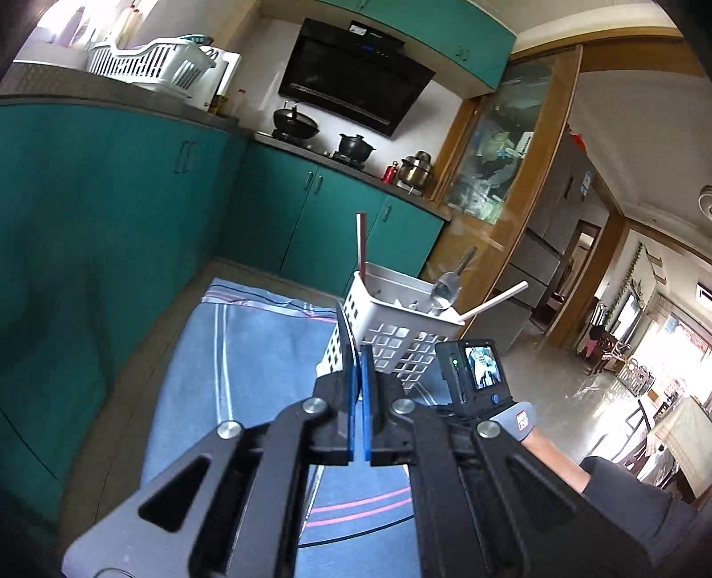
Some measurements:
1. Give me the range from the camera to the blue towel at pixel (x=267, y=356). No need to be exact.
36 centimetres.
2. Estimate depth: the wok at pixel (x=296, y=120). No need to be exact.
136 centimetres.
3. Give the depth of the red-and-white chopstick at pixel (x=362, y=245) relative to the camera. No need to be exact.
32 centimetres.
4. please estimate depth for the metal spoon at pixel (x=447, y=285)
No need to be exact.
36 centimetres.
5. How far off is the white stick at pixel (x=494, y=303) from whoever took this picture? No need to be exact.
31 centimetres.
